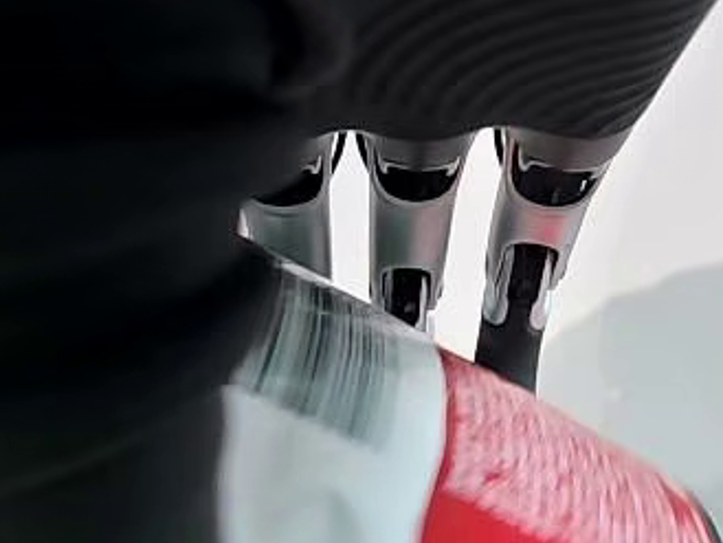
The spot at pixel (447,3) vs the spot at pixel (519,513), which is nearer the lens?
The spot at pixel (447,3) is closer.
If you stretched a string from the spot at pixel (34,253) straight to the spot at pixel (447,3), how long would it be in m?
About 0.042 m apart.
Tell me the distance from the viewpoint to the spot at pixel (565,456). I need it in m.
0.102 m from the camera.
what depth is the spot at pixel (339,539) at
I need it in m.
Close to 0.082 m.
